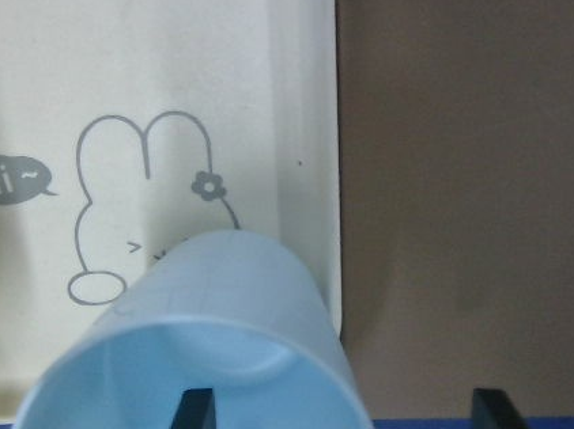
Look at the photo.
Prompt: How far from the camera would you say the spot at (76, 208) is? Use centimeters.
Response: around 20.2 cm

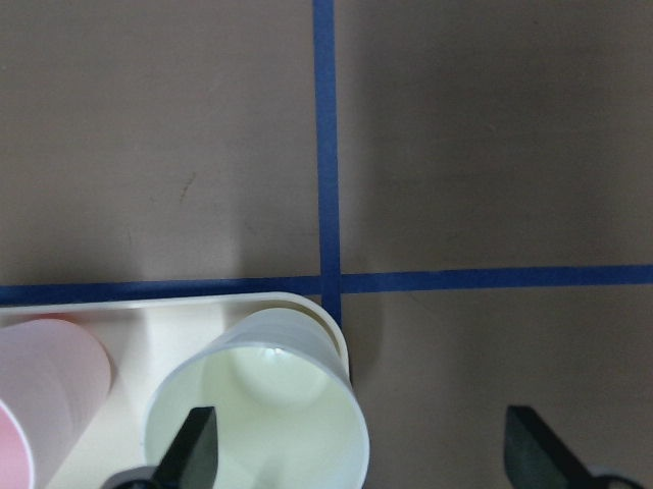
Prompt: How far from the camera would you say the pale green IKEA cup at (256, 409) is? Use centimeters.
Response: around 24.3 cm

